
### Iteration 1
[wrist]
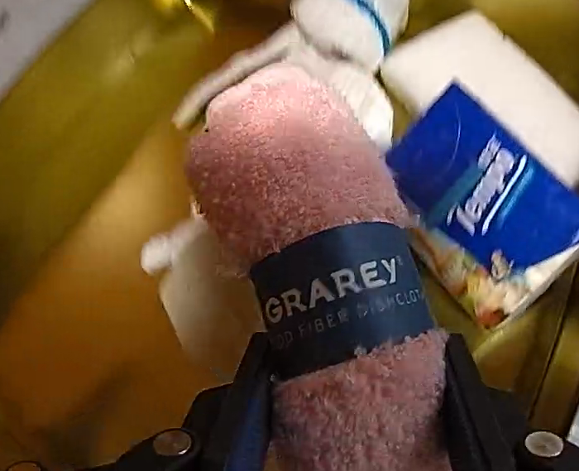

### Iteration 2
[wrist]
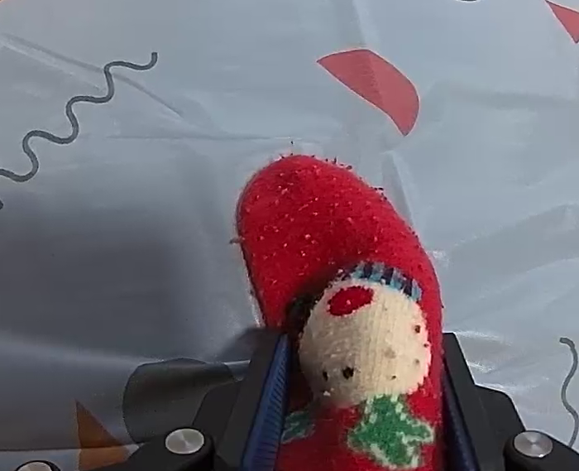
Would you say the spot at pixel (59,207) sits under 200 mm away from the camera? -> Yep.
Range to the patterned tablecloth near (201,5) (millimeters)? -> 166 mm.
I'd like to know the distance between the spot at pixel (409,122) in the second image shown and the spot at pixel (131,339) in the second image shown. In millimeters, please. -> 108 mm.
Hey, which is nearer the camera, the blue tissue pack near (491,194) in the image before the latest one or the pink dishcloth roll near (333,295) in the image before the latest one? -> The pink dishcloth roll.
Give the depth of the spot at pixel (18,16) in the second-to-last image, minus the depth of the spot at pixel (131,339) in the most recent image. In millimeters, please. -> 259 mm.
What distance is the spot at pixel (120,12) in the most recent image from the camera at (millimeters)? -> 160 mm.
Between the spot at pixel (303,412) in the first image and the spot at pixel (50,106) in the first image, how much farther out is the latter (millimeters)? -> 159 mm.
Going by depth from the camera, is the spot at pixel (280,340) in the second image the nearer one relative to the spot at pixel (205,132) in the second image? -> Yep.
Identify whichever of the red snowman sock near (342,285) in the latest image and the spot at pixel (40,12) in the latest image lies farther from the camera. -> The spot at pixel (40,12) in the latest image.
